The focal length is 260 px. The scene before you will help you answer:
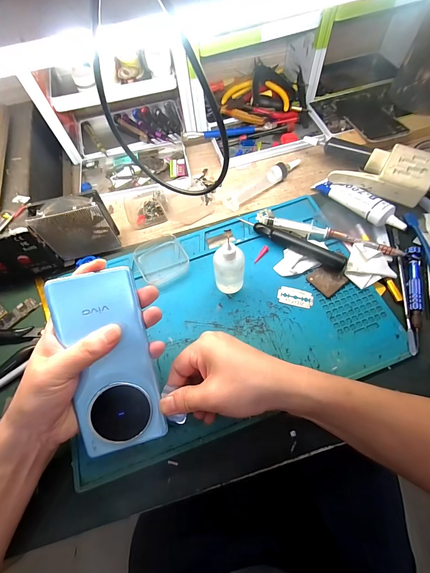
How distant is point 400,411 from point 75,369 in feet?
0.871

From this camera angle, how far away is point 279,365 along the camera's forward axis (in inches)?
8.95

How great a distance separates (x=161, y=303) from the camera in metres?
0.335

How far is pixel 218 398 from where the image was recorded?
215 mm

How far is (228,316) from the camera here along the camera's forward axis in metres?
0.324

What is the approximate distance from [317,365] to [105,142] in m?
0.542

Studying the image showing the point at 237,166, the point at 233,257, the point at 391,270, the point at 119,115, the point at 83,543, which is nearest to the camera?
the point at 233,257

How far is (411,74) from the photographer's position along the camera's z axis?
1.354 feet

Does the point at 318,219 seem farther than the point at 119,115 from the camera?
No

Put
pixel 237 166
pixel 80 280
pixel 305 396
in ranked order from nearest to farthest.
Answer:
pixel 305 396
pixel 80 280
pixel 237 166

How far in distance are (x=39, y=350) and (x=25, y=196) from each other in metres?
0.197

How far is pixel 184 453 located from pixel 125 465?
5.9 cm

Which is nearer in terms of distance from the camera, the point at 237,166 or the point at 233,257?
the point at 233,257

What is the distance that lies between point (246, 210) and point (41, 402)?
33.9 cm

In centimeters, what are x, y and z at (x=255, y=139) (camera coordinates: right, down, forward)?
(7.0, -25.6, 46.0)

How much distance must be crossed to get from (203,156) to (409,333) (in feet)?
1.305

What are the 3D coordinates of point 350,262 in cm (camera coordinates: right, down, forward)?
(17.2, -3.0, 33.5)

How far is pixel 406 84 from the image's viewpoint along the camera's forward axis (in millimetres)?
424

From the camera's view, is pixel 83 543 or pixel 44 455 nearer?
pixel 44 455

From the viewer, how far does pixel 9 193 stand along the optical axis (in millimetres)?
318

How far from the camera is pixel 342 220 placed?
0.372 metres

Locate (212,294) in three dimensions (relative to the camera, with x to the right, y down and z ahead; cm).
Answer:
(-0.3, 1.1, 33.7)

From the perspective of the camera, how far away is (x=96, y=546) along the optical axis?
2.826 feet
